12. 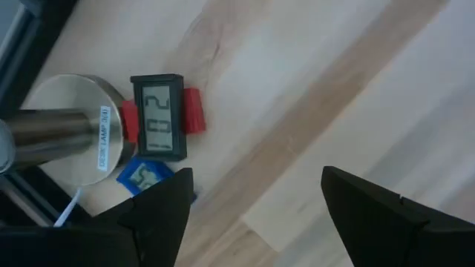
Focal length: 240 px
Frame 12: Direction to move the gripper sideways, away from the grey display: right.
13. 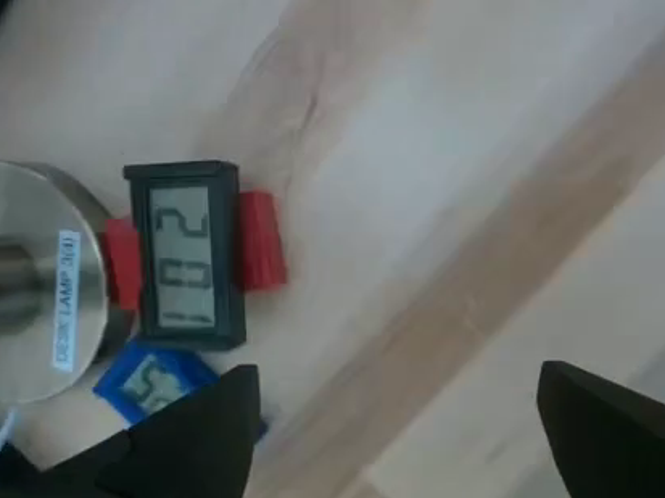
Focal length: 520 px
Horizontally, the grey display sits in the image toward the left.
